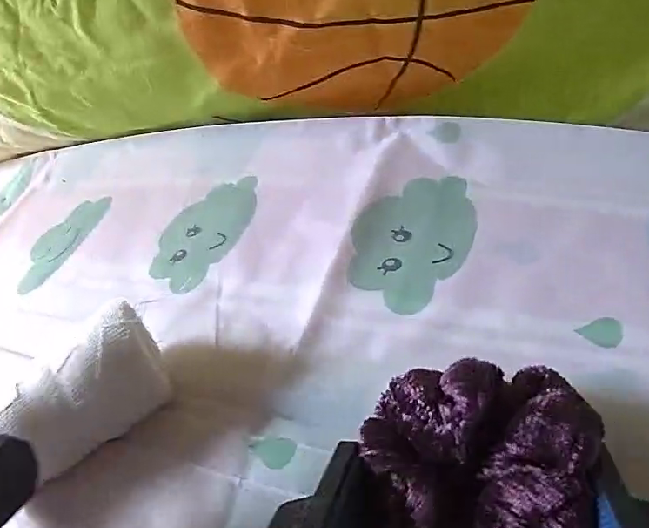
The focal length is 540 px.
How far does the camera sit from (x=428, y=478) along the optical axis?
95 millimetres

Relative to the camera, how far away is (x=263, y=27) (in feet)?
0.68

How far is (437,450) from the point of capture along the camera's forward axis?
9.8 cm

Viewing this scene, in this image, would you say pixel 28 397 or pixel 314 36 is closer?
pixel 28 397

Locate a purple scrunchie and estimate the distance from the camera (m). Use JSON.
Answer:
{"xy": [484, 485], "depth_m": 0.091}

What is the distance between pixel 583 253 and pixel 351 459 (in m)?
0.11

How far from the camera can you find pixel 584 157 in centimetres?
19.4

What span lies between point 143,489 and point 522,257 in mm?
141

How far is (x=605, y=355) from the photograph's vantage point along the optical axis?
13.4 cm

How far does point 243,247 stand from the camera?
210 mm

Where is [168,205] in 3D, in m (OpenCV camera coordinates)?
(-0.076, -0.029, 0.251)

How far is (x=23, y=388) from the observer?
0.469 ft

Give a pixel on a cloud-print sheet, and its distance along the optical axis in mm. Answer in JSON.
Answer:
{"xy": [549, 259], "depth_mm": 166}

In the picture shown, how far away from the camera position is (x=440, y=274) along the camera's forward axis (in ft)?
0.57

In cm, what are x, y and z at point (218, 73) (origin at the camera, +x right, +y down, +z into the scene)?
(-5.3, -8.7, 23.6)

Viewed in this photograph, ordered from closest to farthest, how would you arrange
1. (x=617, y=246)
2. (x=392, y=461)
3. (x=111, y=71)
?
(x=392, y=461) < (x=617, y=246) < (x=111, y=71)

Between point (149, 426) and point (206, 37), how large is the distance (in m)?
0.16

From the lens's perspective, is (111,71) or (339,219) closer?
(339,219)

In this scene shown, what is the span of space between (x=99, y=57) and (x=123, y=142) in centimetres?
6.9
